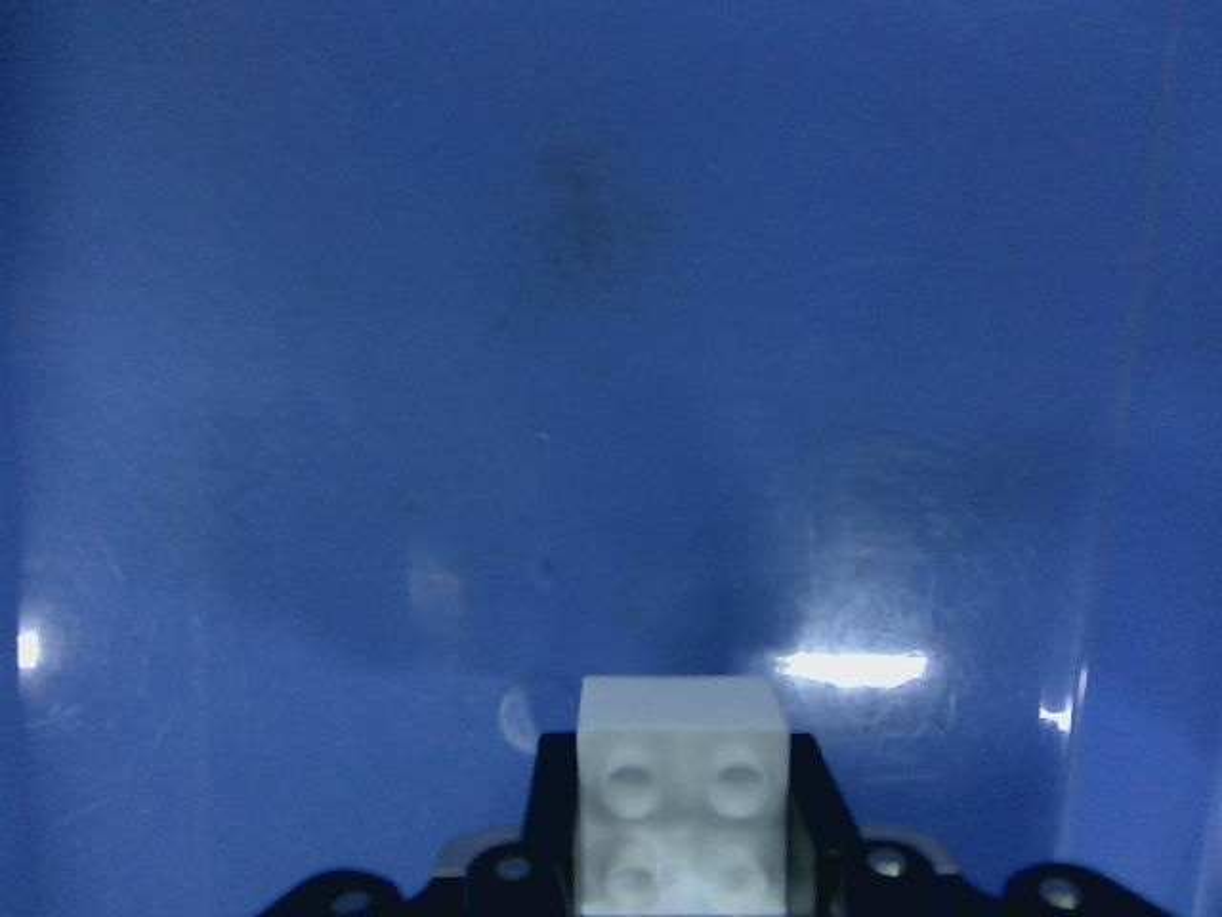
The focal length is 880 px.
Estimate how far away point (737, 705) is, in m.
0.139
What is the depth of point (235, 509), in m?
0.160
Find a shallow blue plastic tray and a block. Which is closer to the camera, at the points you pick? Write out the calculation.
Shallow blue plastic tray: at (478, 354), depth ≈ 15.8 cm
Block: at (680, 755), depth ≈ 13.3 cm
Depths: 13.3 < 15.8
Closer to the camera: block
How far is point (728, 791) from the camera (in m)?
0.134
